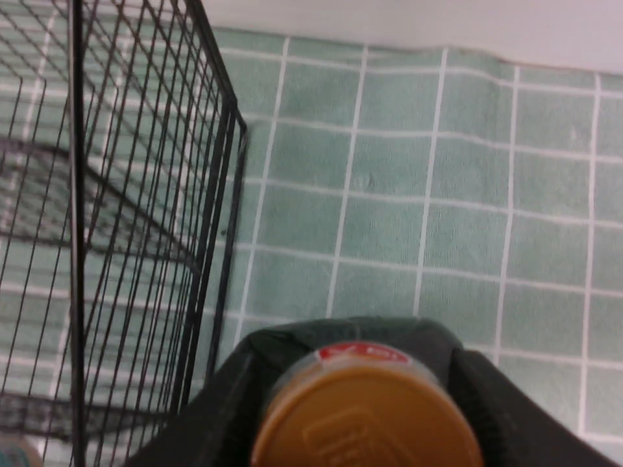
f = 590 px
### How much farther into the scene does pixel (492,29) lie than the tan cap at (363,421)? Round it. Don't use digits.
Twenty-six centimetres.

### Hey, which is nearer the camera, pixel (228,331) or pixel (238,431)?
Pixel (238,431).

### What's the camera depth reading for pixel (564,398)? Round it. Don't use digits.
Thirty-two centimetres.

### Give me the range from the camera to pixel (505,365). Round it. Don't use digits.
Thirty-three centimetres.

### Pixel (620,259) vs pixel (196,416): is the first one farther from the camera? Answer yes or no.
Yes.

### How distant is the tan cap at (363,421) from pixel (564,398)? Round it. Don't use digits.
Twenty-nine centimetres.

